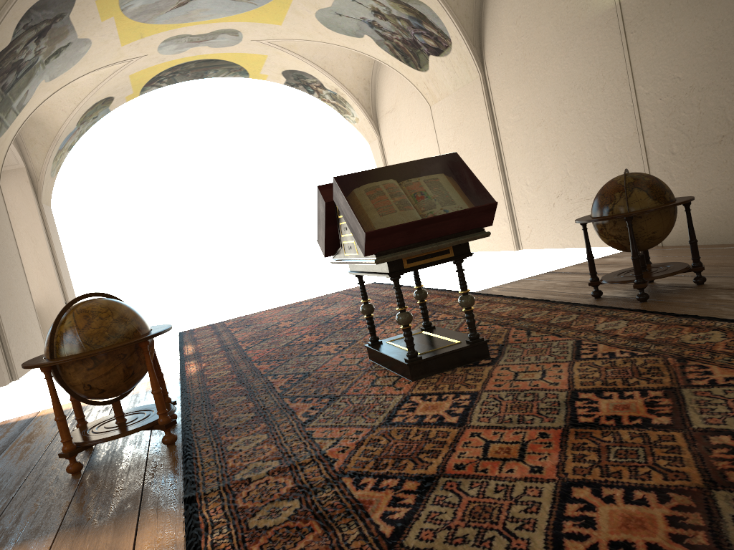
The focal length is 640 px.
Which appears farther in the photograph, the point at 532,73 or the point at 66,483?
the point at 532,73

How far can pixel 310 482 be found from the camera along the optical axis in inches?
156

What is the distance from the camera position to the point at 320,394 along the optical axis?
19.7 ft

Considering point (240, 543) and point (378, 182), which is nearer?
point (240, 543)

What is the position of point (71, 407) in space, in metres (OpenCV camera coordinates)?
(-3.83, 1.56, 8.24)

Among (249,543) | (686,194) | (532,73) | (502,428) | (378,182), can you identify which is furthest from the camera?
(532,73)

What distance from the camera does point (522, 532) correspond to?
285 centimetres

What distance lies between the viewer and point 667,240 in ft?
34.4

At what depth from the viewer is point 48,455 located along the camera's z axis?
20.1ft

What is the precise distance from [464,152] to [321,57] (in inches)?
256

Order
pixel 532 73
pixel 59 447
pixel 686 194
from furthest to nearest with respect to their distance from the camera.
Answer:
pixel 532 73 → pixel 686 194 → pixel 59 447

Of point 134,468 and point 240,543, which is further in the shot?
point 134,468

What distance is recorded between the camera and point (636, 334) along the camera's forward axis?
5.61 m

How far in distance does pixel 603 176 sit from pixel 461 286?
714cm

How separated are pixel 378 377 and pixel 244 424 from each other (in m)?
1.35

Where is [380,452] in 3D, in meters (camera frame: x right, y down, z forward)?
(0.09, 1.09, 4.18)

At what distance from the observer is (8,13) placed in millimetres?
11138

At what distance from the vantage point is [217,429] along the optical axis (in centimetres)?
561

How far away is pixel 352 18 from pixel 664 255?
10386 mm

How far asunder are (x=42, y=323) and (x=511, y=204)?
14086mm

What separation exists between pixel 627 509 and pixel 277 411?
11.6 ft

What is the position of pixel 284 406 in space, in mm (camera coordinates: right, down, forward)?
(-755, 1092, 5843)

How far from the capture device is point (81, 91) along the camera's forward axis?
1801cm
